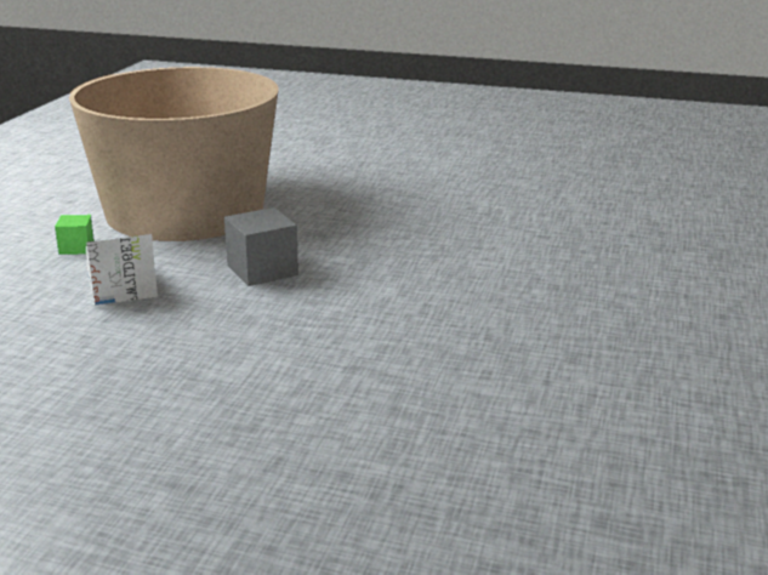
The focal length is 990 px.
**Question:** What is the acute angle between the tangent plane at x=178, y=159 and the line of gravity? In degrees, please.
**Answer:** 9 deg

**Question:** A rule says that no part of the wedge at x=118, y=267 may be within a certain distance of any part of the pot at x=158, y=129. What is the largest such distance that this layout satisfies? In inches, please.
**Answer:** 1.6 in

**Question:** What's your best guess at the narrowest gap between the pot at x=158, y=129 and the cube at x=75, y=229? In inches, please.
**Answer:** 0.9 in

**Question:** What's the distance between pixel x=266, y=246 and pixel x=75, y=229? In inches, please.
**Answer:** 6.7 in

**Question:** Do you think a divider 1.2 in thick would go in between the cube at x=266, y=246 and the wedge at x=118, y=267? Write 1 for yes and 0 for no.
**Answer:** 1

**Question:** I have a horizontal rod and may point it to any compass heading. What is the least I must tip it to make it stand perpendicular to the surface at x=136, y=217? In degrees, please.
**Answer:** 10 deg

